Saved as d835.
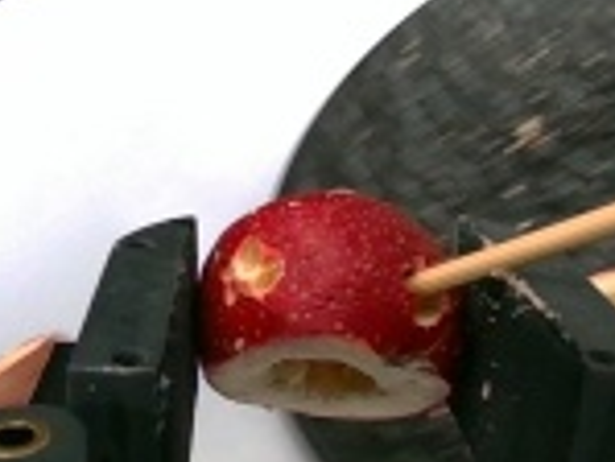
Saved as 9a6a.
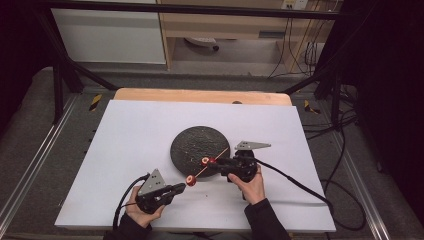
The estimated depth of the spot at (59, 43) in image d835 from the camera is 44.3 cm.
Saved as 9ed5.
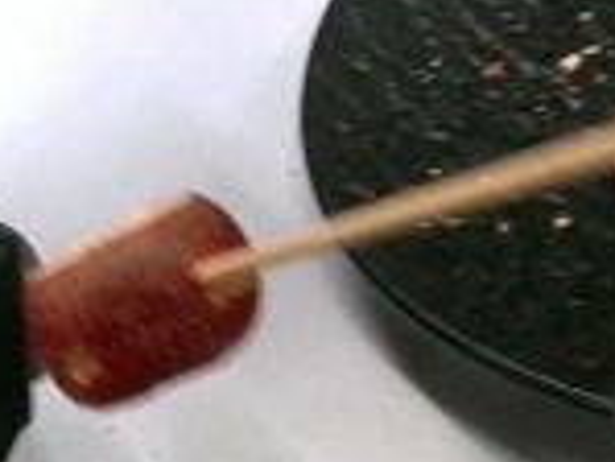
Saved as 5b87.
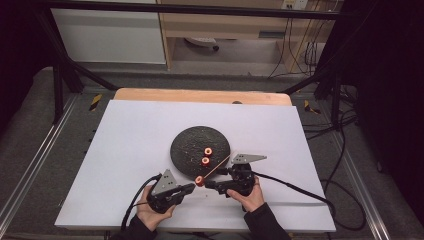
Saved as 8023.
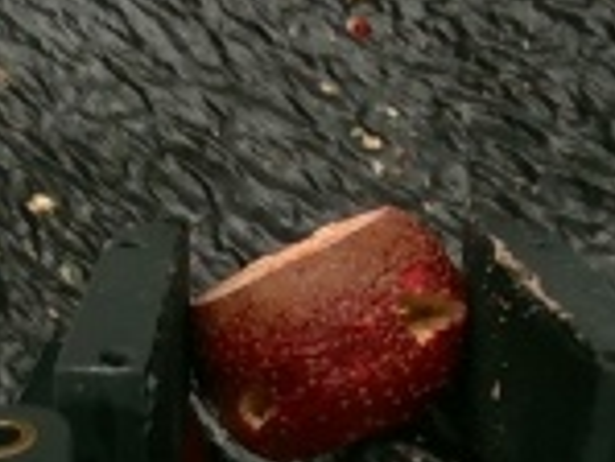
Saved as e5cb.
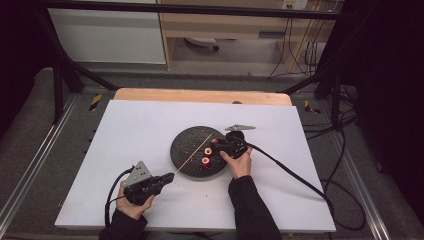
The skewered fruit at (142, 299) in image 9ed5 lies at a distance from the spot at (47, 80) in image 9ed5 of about 23.9 cm.
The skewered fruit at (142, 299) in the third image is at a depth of 11.1 cm.
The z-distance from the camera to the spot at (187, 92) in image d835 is 35.0 cm.
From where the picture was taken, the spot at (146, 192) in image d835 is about 31.7 cm away.
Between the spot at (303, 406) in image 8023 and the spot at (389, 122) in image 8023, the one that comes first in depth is the spot at (303, 406) in image 8023.
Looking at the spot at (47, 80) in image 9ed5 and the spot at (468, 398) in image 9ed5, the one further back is the spot at (47, 80) in image 9ed5.
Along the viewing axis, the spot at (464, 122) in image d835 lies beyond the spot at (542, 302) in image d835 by 16.3 cm.
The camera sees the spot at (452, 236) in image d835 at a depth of 22.3 cm.
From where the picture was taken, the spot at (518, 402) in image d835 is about 8.5 cm away.
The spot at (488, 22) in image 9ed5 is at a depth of 21.6 cm.
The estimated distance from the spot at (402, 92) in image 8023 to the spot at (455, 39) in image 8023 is 1.2 cm.
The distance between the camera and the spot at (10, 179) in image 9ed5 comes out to 29.1 cm.
